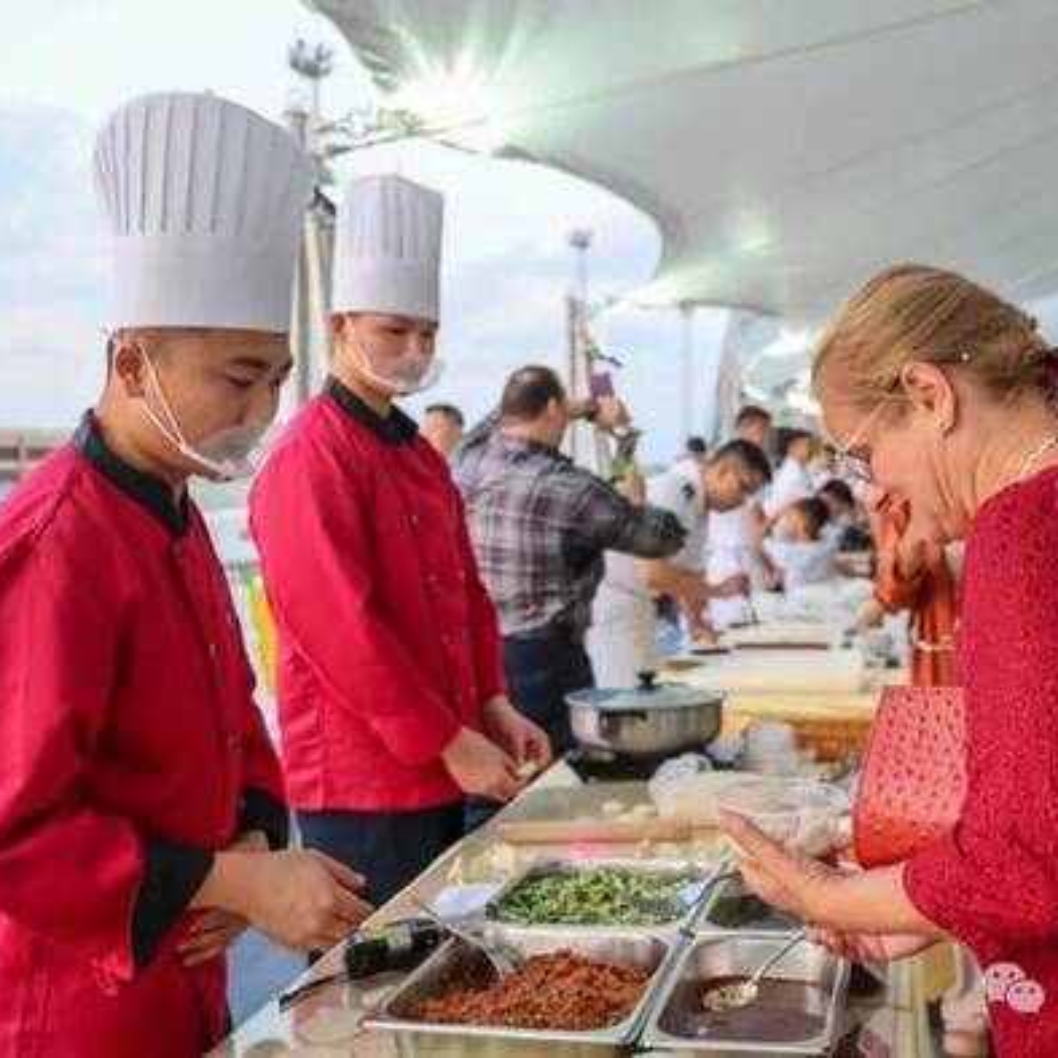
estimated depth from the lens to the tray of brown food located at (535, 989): 1.60 meters
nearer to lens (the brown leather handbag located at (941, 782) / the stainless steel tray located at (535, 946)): The brown leather handbag
